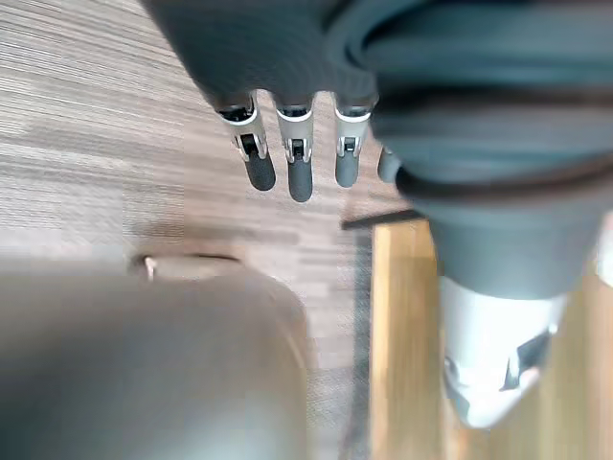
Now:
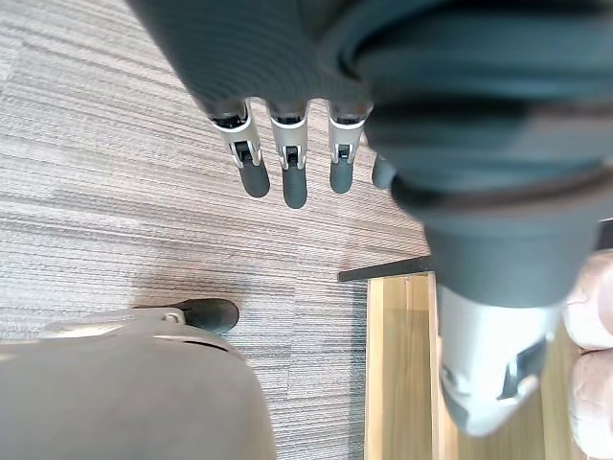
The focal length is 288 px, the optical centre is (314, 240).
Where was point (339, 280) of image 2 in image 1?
[342, 228]
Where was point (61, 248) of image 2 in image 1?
[45, 192]
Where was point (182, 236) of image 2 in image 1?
[178, 180]
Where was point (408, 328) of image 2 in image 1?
[413, 272]
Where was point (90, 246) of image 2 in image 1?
[78, 190]
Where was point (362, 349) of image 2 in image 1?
[366, 295]
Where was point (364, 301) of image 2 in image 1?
[368, 248]
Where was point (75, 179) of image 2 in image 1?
[48, 113]
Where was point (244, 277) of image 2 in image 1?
[247, 225]
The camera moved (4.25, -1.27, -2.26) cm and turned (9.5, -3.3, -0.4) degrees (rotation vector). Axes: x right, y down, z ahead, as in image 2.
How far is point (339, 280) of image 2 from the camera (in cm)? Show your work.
In image 1: (342, 228)
Lens distortion: small
Corrected for the turn = (342, 228) rotated by (-9.5, 3.3, 0.4) degrees = (359, 276)
Shift in x = 359 - 339 = 20 px
Pixels from centre = 359 - 314 = 45 px
Depth = (focal length * move right - pixels from centre * move ahead) / shift = (288 * 4.25 - 45 * (-2.26)) / 20 = (1224 - (-101.7)) / 20 = 1325.7 / 20 = 66.3 cm
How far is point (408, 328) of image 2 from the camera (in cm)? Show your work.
In image 1: (413, 272)
Lens distortion: small
Corrected for the turn = (413, 272) rotated by (-9.5, 3.3, 0.4) degrees = (435, 324)
Shift in x = 435 - 408 = 27 px
Pixels from centre = 435 - 314 = 121 px
Depth = (focal length * move right - pixels from centre * move ahead) / shift = (288 * 4.25 - 121 * (-2.26)) / 27 = (1224 - (-273.46)) / 27 = 1497.46 / 27 = 55.5 cm
